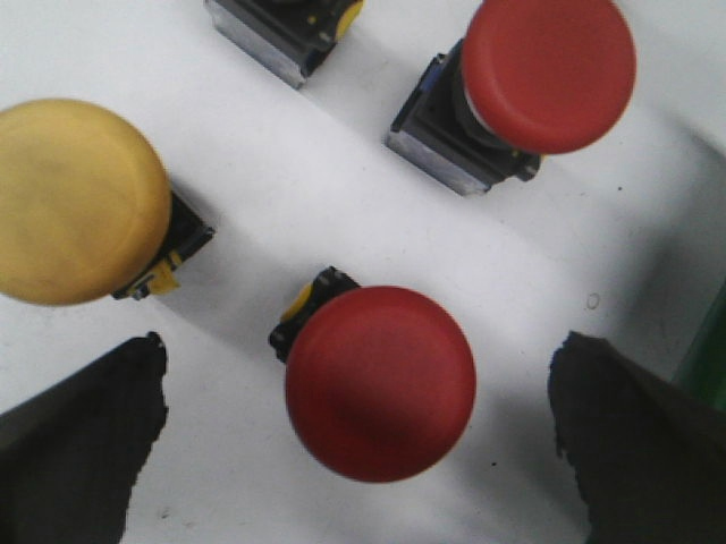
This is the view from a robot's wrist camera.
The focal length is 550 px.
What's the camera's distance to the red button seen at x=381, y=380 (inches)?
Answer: 4.2 in.
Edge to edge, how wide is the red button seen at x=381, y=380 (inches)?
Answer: 1.5 in.
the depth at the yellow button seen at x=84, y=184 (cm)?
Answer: 10.1 cm.
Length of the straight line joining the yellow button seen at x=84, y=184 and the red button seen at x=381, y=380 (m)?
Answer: 0.066 m.
